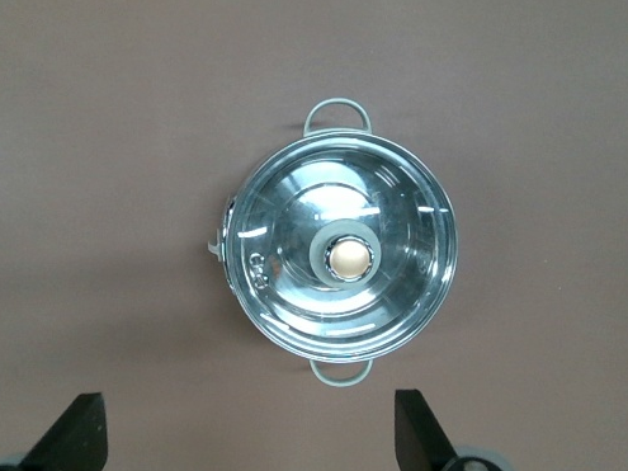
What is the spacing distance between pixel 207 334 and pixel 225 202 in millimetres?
175

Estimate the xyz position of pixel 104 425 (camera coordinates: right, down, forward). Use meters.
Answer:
(-0.066, 0.060, 0.153)

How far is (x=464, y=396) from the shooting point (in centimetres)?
67.9

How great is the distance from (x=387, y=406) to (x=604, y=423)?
0.301 meters

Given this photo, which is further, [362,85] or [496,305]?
[496,305]

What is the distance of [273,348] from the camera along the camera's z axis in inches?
25.65

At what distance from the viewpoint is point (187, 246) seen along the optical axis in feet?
2.055

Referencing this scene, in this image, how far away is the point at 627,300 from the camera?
682 millimetres

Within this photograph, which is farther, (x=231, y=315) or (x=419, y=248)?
(x=231, y=315)

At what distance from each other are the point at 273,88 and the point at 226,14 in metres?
0.108

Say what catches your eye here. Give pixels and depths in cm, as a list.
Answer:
- pot (344, 257): 47.1 cm

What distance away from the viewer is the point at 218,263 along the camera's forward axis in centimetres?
63.3

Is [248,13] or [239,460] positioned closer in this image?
[248,13]

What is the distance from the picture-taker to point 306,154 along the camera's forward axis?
0.566m

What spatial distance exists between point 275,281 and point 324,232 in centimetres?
12.9

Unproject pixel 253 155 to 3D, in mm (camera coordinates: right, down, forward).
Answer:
(-78, -102, 619)

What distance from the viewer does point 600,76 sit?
64.2 centimetres

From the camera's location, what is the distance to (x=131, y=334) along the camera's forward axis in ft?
2.079
